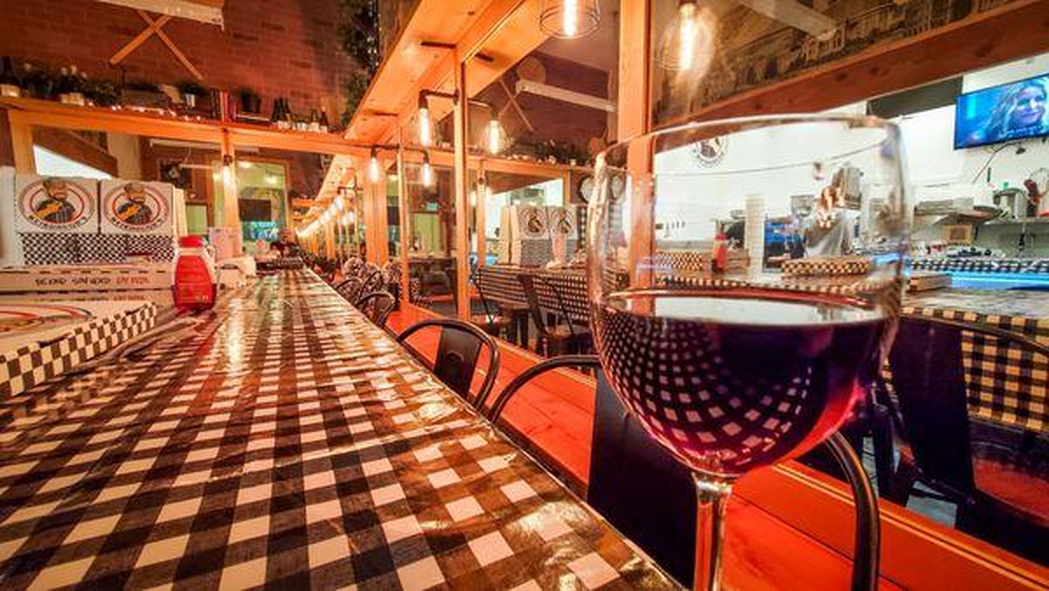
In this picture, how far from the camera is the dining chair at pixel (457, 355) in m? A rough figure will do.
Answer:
Depth: 1.9 m.
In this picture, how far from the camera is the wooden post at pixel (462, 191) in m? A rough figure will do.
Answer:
Depth: 4.4 m.
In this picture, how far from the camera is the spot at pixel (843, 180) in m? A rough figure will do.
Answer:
Depth: 0.7 m.
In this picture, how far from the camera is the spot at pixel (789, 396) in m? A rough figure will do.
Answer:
Depth: 0.6 m.
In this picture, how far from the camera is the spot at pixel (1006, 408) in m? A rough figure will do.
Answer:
Depth: 2.0 m.
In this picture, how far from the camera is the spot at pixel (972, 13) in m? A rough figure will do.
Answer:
Depth: 3.3 m.
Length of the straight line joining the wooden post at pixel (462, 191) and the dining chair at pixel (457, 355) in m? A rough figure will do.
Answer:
Just about 2.8 m.
